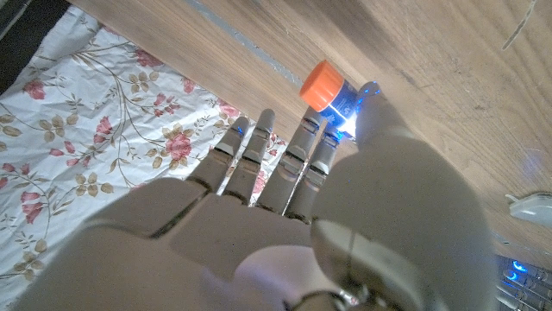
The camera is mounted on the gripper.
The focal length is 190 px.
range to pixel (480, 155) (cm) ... 25.6
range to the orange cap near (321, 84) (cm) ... 11.6
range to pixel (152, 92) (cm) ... 44.0
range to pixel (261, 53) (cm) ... 26.4
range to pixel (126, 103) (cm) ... 42.3
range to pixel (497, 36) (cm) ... 13.8
